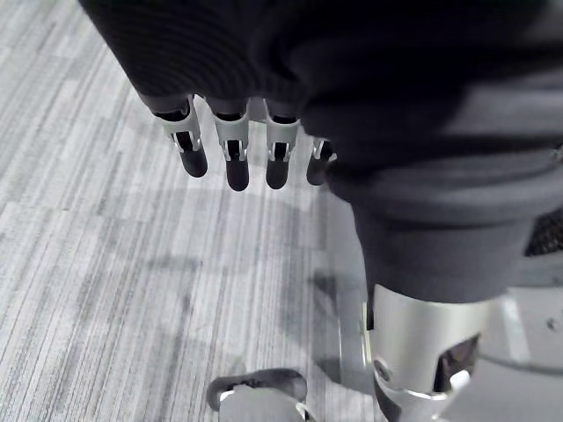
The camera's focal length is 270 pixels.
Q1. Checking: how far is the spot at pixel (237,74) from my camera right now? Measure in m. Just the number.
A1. 0.070

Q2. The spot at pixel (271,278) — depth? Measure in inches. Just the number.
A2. 23.4

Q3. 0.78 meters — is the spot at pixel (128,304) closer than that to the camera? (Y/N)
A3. Y.

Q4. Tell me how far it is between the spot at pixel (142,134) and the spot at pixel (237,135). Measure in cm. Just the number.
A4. 65.3

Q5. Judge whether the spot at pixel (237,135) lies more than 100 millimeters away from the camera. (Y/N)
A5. Y.

